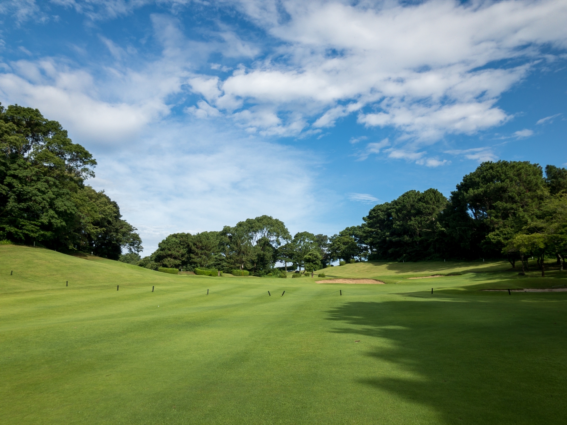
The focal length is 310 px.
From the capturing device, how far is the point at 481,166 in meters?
59.7

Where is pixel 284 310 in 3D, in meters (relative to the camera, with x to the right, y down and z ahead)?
(0.07, 5.08, 16.11)

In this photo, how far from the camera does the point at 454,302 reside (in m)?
16.6

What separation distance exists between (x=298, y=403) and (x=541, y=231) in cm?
4188

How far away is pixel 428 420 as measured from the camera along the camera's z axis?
4574 millimetres

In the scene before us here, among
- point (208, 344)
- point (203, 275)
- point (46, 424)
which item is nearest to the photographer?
point (46, 424)

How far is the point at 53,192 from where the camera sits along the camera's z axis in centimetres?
4078

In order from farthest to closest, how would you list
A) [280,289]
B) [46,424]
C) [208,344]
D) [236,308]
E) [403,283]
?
[403,283] → [280,289] → [236,308] → [208,344] → [46,424]

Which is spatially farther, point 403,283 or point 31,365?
point 403,283

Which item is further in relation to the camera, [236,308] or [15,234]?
[15,234]

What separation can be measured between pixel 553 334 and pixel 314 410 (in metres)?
7.79

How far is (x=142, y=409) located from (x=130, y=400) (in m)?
0.54

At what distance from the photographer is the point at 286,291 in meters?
27.0

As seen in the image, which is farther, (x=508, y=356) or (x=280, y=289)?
(x=280, y=289)

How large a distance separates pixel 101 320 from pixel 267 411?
37.1 ft

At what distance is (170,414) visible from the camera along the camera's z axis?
521cm

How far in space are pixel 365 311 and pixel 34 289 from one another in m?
26.0

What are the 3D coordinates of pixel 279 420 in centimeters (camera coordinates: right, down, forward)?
(-6, 321, 482)

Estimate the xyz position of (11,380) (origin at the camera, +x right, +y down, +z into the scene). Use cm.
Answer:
(-613, 378, 703)

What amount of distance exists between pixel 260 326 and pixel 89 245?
66152 millimetres

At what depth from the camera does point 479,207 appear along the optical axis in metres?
57.6

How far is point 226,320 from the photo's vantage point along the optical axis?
1366 centimetres

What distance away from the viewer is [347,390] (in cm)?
580
